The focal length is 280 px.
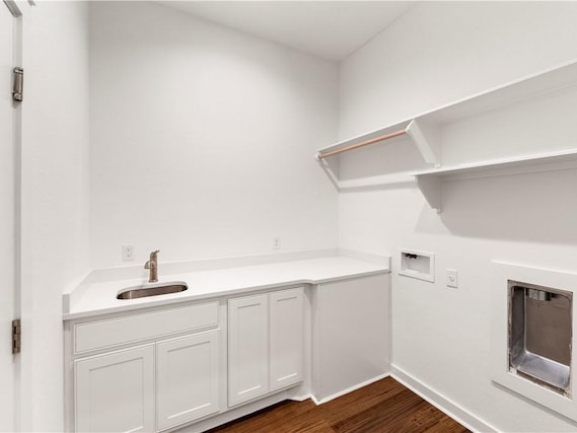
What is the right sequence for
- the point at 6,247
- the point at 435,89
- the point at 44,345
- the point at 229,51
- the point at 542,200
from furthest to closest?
the point at 229,51 > the point at 435,89 > the point at 542,200 > the point at 44,345 > the point at 6,247

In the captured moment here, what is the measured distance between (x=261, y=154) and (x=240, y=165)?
0.71ft

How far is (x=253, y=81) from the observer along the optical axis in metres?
2.42

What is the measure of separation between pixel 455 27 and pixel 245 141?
166cm

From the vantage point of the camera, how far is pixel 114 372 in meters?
1.46

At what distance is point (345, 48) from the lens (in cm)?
261

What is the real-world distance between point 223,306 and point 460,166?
1.58m

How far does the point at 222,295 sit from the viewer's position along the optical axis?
1.71 metres

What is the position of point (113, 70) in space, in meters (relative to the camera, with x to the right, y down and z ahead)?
(-1.19, -0.99, 1.93)

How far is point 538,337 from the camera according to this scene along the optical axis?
1490 mm

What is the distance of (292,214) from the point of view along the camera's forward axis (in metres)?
2.61

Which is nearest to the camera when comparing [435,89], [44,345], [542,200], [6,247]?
[6,247]

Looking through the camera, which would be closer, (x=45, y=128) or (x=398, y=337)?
(x=45, y=128)

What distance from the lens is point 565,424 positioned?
4.37 feet

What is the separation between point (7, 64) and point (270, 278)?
1.60m

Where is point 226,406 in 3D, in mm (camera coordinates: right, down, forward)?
(-379, 1165, 1743)

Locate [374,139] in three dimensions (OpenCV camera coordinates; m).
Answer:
(0.64, -0.57, 2.07)

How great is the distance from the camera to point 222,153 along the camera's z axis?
228 cm

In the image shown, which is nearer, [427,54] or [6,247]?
[6,247]

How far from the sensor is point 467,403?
175 cm

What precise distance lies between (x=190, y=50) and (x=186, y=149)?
0.76 m

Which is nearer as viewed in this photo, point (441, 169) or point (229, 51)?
point (441, 169)

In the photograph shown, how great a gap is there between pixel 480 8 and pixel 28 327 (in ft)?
8.83
